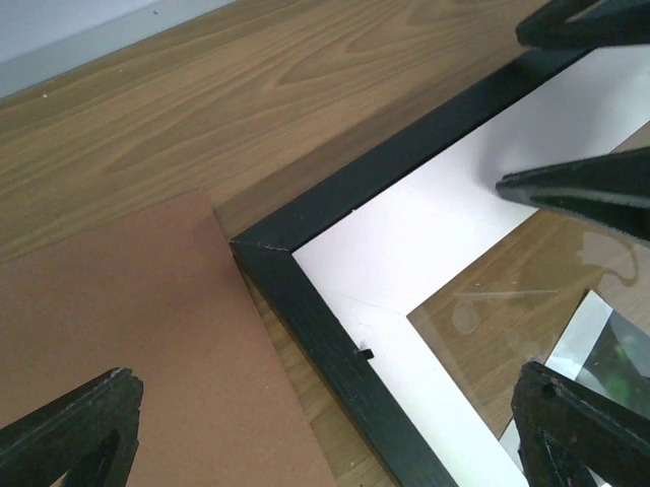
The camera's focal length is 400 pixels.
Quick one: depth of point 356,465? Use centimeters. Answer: 17.3 cm
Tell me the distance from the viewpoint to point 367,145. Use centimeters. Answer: 21.5 cm
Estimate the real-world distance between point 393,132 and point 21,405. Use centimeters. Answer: 21.5 cm
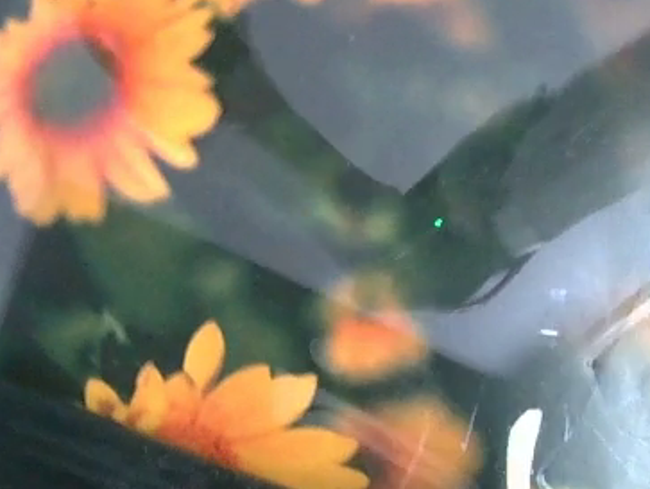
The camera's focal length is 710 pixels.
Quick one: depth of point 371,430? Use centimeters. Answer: 11.9 cm
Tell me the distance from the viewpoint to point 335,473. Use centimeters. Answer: 11.8 cm
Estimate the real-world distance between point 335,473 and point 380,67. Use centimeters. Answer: 7.3 cm
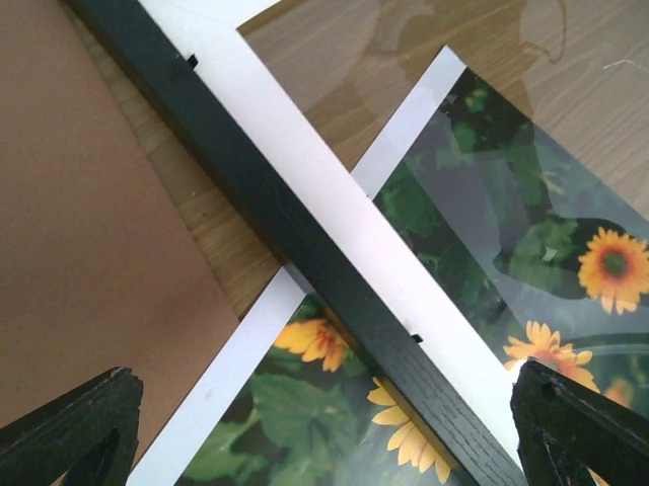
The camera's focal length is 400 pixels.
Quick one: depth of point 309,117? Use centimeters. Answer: 18.7 cm
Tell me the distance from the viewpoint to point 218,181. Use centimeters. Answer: 16.4 cm
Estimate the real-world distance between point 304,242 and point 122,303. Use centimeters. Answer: 7.7 cm
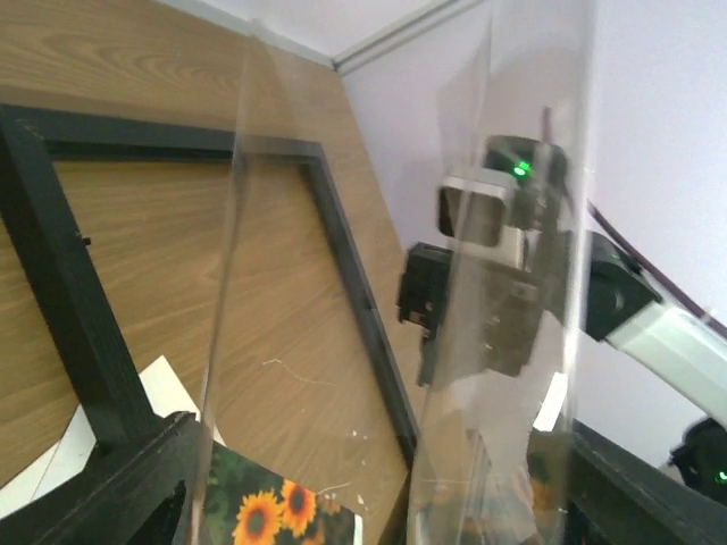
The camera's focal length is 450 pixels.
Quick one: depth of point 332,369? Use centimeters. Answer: 45.6 cm
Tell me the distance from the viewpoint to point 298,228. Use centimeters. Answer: 47.5 cm
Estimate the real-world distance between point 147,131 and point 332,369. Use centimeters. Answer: 27.5 cm
